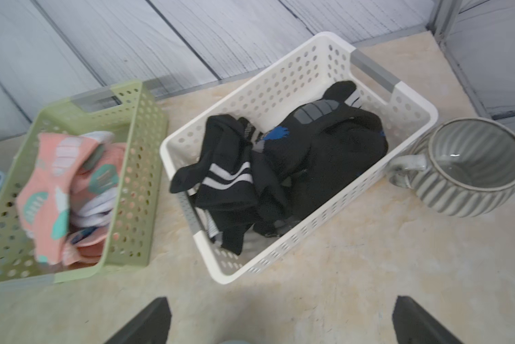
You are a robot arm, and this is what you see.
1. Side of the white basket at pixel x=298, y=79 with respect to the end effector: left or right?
I'm going with right.
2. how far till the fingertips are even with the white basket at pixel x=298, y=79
343 millimeters from the fingertips.
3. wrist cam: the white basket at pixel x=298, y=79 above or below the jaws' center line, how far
Offset is 45 millimeters up.
